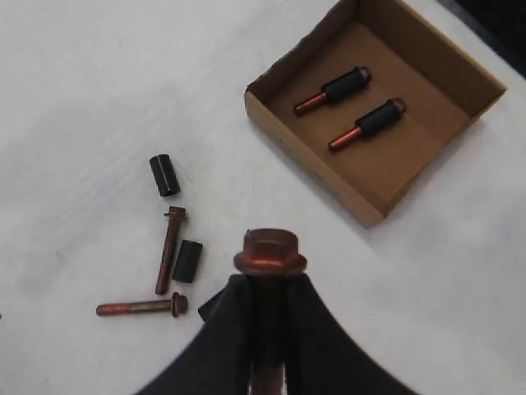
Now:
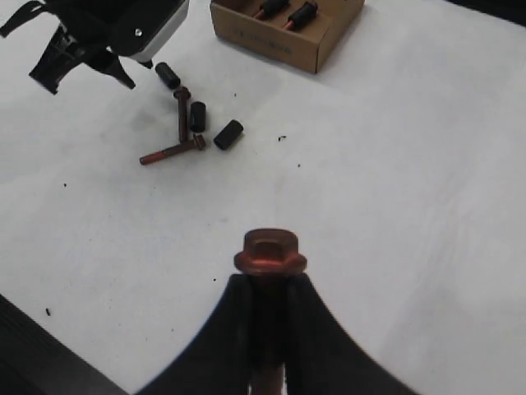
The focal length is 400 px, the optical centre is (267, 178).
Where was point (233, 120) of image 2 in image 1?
hidden
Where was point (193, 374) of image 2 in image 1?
on the gripper
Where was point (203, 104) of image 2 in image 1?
[199, 245]
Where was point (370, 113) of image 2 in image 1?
[427, 319]
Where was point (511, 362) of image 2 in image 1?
out of view
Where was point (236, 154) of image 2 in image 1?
hidden
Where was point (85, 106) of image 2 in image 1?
[45, 193]
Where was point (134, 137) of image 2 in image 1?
[99, 264]
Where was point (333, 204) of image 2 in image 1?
out of view
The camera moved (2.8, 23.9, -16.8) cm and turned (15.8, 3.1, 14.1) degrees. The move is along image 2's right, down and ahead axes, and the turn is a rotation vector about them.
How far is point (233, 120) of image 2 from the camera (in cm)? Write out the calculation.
In image 1: hidden, so can't triangulate
Depth ≈ 44.9 cm
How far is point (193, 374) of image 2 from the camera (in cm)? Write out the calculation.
In image 1: it moves with the camera, so can't triangulate
Depth ≈ 6.4 cm
